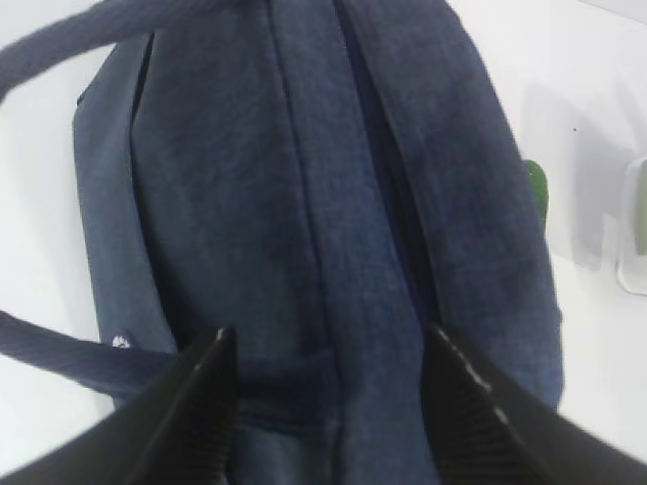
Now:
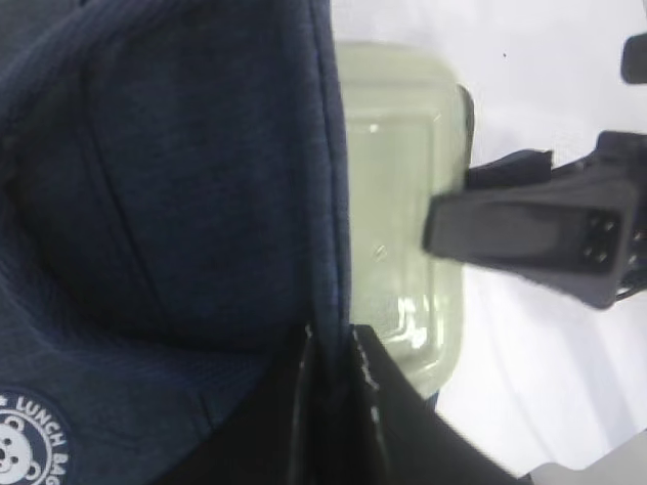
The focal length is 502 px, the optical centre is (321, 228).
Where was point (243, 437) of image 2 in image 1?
on the gripper
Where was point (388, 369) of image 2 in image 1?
on the gripper
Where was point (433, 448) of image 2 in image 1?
on the gripper
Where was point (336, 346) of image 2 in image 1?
on the gripper
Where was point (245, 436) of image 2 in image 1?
on the gripper
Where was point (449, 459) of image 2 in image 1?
on the gripper
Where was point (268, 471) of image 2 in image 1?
on the gripper
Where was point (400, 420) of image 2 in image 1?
on the gripper
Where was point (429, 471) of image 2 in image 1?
on the gripper
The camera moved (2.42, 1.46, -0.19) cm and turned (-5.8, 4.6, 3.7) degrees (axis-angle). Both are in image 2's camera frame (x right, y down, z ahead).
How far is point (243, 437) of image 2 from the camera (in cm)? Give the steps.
In image 1: it moves with the camera, so can't triangulate
Depth by eye ≈ 7.3 cm
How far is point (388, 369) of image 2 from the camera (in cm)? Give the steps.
In image 1: it moves with the camera, so can't triangulate
Depth by eye ≈ 9.4 cm
